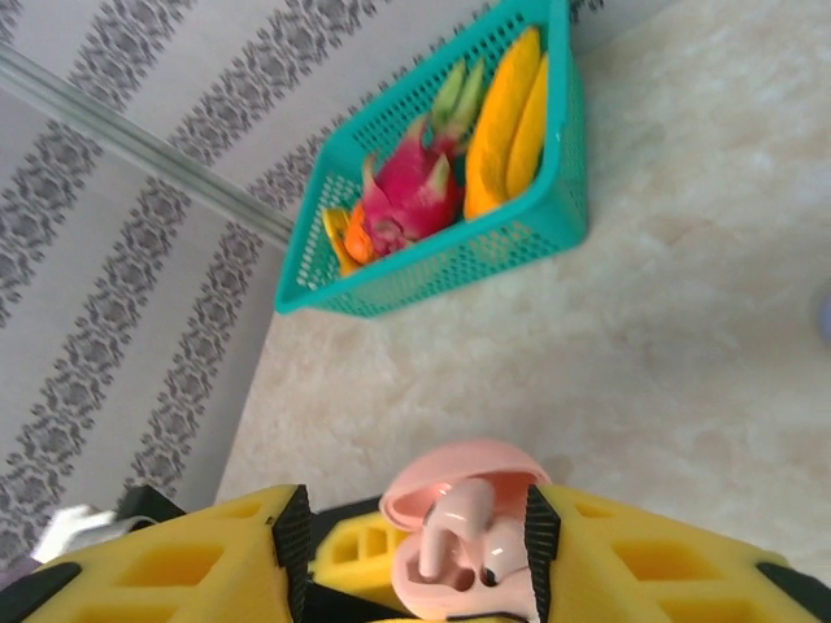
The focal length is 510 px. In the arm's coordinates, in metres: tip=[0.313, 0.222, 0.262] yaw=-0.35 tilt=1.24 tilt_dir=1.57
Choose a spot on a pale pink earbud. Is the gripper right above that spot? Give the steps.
Pale pink earbud: pixel (462, 513)
Spot straight below the gripper: (799, 621)
Gap right in the image: about -0.019 m
Gap up in the image: about 0.010 m
Image right, in the arm's axes = (cos(yaw), sin(yaw)) = (cos(-0.35), sin(-0.35)) = (0.939, -0.343)
Image up, in the arm's axes = (-sin(yaw), cos(yaw)) = (0.343, 0.939)
Move = gap right * image right + gap up * image up = -0.019 * (0.939, -0.343) + 0.010 * (0.343, 0.939) = (-0.014, 0.016) m
Target = tip + move = (0.313, 0.222) + (-0.014, 0.016) = (0.299, 0.238) m
Length of the move = sqrt((-0.014)^2 + 0.016^2) = 0.021 m
Lined up (within 0.02 m)? 0.021 >= 0.02, so no
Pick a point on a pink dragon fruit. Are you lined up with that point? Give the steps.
Pink dragon fruit: pixel (413, 197)
Spot straight below the gripper: (799, 621)
Gap right in the image: about -0.160 m
Gap up in the image: about 0.357 m
Image right, in the arm's axes = (cos(yaw), sin(yaw)) = (cos(-0.35), sin(-0.35)) = (0.939, -0.343)
Image up, in the arm's axes = (-sin(yaw), cos(yaw)) = (0.343, 0.939)
Move = gap right * image right + gap up * image up = -0.160 * (0.939, -0.343) + 0.357 * (0.343, 0.939) = (-0.028, 0.390) m
Target = tip + move = (0.313, 0.222) + (-0.028, 0.390) = (0.285, 0.612) m
Length of the move = sqrt((-0.028)^2 + 0.390^2) = 0.391 m
Lined up (within 0.02 m)? 0.391 >= 0.02, so no
